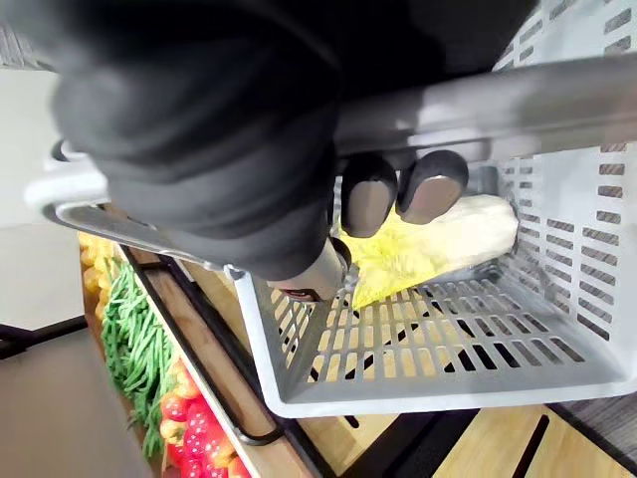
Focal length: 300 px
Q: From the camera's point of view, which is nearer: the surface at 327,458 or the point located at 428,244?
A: The point located at 428,244.
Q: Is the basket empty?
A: No, there is something in it.
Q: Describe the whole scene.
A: A black gripper is in front of a light grey plastic basket with slotted sides, which has a yellow and whitish item inside. To the left, green beans and red and yellow produce are laid out on a display with wooden panels and black rails. The view is tilted sideways.
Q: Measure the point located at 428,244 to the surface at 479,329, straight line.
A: 10.1 centimeters.
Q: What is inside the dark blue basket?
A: The basket is light grey, not dark blue; it holds a yellow and whitish item.
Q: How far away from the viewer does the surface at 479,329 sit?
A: 30.1 centimeters.
